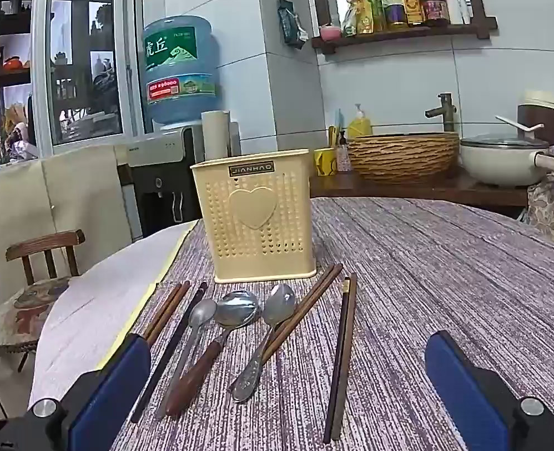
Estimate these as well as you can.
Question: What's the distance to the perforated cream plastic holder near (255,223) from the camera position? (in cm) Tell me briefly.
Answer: I'd say 41.0 cm.

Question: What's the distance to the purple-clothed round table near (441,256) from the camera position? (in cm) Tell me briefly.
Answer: I'd say 42.6 cm.

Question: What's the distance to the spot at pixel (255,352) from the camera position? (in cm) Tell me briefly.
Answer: I'd say 27.9 cm.

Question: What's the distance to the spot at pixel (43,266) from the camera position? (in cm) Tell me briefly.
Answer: I'd say 86.1 cm.

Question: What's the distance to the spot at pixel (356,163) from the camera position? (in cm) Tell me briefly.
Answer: I'd say 105.7 cm.

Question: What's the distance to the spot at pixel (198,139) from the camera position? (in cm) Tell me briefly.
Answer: I'd say 104.1 cm.

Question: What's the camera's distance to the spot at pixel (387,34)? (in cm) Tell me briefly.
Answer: The camera is 111.6 cm from the spot at pixel (387,34).

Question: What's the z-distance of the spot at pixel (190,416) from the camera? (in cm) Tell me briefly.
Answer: The spot at pixel (190,416) sits about 21.1 cm away.

